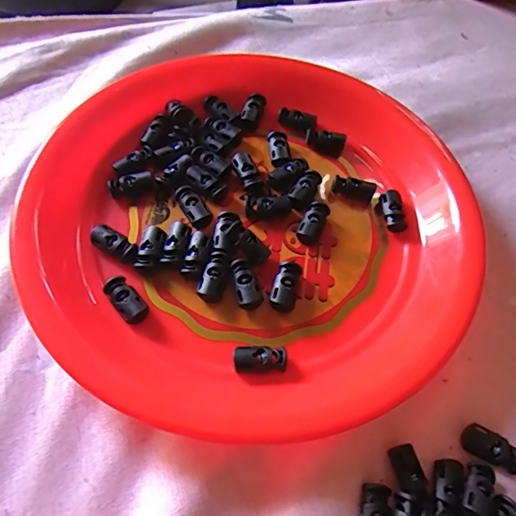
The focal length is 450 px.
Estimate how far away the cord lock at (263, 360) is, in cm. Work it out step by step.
Edge pixels: (233, 359), (287, 359)
Real span ≈ 2.8 cm
Span in pixels = 287 - 233 = 54 px
Distance from the camera = focal length · real span / span in pixels = 450 · 2.8 / 54 = 23.3 cm
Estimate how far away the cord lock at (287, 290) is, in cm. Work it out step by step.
Edge pixels: (292, 261), (279, 312)
Real span ≈ 3.0 cm
Span in pixels = √((292 - 279)² + (312 - 261)²) = 53 px
Distance from the camera = focal length · real span / span in pixels = 450 · 3.0 / 53 = 25.5 cm
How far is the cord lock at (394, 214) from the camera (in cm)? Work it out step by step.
Edge pixels: (387, 190), (399, 232)
Real span ≈ 2.8 cm
Span in pixels = √((399 - 387)² + (232 - 190)²) = 44 px
Distance from the camera = focal length · real span / span in pixels = 450 · 2.8 / 44 = 28.6 cm
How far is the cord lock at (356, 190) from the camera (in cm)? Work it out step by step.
Edge pixels: (332, 183), (373, 195)
Real span ≈ 2.8 cm
Span in pixels = √((373 - 332)² + (195 - 183)²) = 43 px
Distance from the camera = focal length · real span / span in pixels = 450 · 2.8 / 43 = 29.3 cm
